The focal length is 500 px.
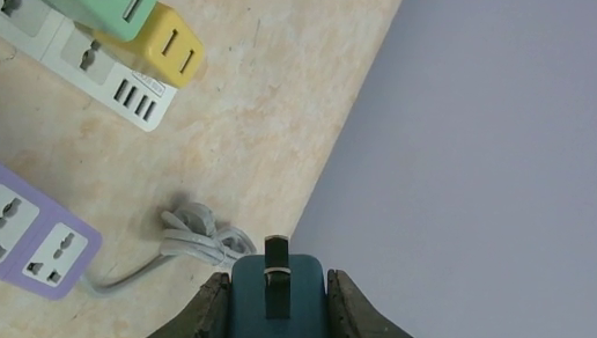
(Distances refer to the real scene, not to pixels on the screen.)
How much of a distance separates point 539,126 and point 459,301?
290mm

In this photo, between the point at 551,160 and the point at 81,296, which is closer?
the point at 81,296

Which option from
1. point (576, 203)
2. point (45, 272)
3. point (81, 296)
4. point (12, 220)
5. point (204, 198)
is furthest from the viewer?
point (576, 203)

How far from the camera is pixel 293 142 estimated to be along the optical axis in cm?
63.1

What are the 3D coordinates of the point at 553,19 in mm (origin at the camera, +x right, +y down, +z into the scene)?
(385, -225, 786)

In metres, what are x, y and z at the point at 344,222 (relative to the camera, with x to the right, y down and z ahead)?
(0.075, 0.091, 0.836)

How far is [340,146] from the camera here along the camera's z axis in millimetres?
854

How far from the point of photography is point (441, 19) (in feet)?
2.75

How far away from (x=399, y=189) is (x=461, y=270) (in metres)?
0.16

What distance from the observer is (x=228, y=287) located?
119mm

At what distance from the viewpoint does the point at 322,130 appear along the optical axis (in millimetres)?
712

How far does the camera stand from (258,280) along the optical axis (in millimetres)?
129

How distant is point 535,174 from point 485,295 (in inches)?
7.76

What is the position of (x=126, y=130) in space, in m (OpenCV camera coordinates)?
(-0.117, -0.026, 0.338)

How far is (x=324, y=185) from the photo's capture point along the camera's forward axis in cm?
85.3

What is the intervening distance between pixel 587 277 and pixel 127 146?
674mm

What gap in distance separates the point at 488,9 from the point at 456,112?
0.556 feet

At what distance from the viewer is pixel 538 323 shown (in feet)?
2.39

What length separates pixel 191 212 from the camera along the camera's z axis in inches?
16.53

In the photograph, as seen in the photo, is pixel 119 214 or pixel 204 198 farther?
pixel 204 198

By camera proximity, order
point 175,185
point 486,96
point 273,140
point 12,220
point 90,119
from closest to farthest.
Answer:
point 12,220 → point 90,119 → point 175,185 → point 273,140 → point 486,96

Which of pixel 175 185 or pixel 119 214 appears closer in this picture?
pixel 119 214

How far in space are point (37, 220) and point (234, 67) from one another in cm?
22.5
